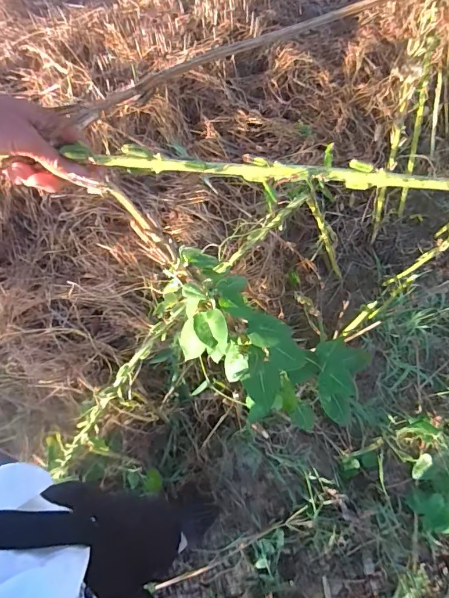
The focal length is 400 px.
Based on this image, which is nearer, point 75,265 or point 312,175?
point 312,175

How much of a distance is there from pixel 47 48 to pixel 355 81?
1.051 m

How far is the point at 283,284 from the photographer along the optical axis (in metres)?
1.089

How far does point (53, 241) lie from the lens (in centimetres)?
115.7

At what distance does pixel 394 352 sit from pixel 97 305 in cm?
82.1

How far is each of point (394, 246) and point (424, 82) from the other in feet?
1.647

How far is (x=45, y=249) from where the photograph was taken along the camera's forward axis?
45.63 inches

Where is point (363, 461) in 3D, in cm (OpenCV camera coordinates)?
(36.7, 41.7, 107.7)

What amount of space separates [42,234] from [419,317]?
108.9cm

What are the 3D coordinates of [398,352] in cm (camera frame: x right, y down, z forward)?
(49.2, 14.4, 112.1)

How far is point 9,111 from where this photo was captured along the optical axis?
336 mm

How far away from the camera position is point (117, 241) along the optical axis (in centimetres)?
113.7

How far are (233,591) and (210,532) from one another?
0.418 ft

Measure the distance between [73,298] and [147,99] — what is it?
25.18 inches

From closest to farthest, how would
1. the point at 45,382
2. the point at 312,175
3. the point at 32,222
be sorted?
the point at 312,175
the point at 45,382
the point at 32,222

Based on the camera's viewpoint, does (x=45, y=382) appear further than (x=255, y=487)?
No

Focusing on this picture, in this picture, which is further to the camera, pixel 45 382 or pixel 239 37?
pixel 239 37

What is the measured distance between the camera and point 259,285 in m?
1.032

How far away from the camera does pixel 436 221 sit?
1.263m

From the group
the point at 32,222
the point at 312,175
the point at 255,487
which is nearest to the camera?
the point at 312,175

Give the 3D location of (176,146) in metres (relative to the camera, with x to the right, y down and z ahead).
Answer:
(-0.146, -0.481, 1.215)

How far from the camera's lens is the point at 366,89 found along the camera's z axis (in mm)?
1261

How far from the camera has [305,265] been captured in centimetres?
106.1
